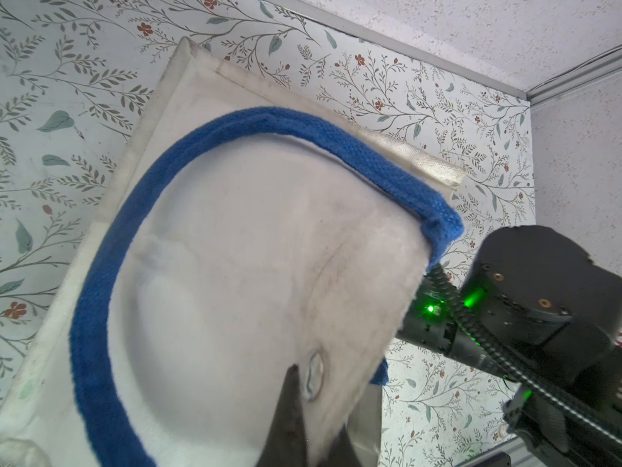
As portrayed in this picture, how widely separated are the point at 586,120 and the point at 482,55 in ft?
0.973

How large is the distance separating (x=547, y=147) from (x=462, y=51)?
324 mm

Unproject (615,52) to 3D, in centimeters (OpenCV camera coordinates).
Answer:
(62.6, -34.6, 53.1)

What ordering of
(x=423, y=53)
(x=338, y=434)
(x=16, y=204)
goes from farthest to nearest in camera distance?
(x=423, y=53) > (x=16, y=204) > (x=338, y=434)

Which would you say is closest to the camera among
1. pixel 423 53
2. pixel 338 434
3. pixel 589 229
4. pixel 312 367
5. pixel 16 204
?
pixel 338 434

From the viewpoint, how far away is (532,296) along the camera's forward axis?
0.458 feet

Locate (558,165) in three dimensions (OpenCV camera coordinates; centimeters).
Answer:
(59.1, -15.3, 61.8)

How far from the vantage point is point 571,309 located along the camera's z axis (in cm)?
13.1

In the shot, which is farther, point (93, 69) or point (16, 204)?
point (93, 69)

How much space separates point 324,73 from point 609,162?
2.138 ft

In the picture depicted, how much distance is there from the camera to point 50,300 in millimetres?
270

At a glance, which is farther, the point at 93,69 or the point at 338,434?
the point at 93,69

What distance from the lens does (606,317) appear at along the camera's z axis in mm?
126

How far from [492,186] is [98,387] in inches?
25.71

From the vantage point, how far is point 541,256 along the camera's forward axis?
15.3 cm

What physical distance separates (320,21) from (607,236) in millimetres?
724

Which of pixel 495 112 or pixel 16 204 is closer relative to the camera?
pixel 16 204

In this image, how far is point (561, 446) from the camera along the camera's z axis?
0.514 feet

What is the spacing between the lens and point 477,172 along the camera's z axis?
0.523 m

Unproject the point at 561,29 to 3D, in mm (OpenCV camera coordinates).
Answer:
(466, -354, 480)

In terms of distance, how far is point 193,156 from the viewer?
5.82 inches

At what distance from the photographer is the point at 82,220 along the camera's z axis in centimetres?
28.3

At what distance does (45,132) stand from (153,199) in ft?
0.803
